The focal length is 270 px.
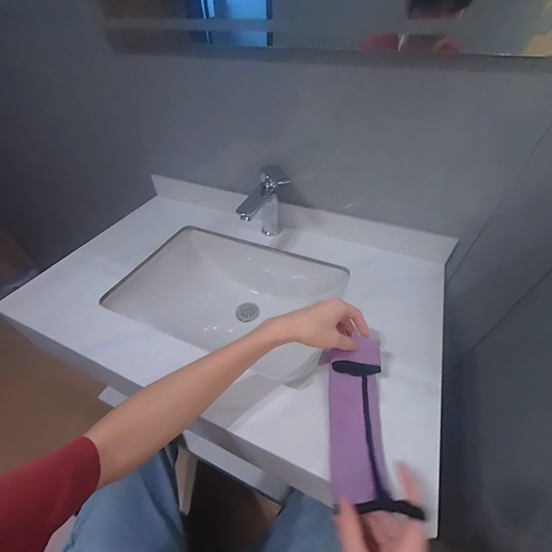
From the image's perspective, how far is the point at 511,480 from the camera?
0.471 meters

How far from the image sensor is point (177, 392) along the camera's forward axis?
11.88 inches

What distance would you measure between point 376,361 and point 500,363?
0.413 metres

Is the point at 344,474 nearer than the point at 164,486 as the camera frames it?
Yes

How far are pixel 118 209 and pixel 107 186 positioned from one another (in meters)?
0.102

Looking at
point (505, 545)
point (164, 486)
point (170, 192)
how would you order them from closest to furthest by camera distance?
point (505, 545), point (164, 486), point (170, 192)

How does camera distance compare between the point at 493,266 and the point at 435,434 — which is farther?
the point at 493,266

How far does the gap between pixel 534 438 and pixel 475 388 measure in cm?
20.0

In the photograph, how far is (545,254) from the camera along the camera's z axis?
0.544 metres

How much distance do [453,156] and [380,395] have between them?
535mm

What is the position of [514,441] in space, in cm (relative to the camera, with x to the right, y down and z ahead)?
(43.3, 30.3, 49.6)

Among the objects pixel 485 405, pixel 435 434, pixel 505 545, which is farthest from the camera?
pixel 485 405

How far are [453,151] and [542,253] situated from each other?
26.9cm

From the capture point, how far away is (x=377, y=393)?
39.3cm

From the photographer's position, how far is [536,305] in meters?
0.551

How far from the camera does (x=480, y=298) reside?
2.142 ft

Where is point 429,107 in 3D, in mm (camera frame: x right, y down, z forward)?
(319, -349, 599)

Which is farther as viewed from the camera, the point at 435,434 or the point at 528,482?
the point at 528,482

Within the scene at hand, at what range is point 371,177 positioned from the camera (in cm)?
67.1

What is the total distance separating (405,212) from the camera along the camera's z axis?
68.5 centimetres

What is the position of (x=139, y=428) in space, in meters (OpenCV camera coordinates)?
(-0.147, 0.164, 0.279)

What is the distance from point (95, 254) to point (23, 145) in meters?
0.438

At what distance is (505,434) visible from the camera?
522 millimetres
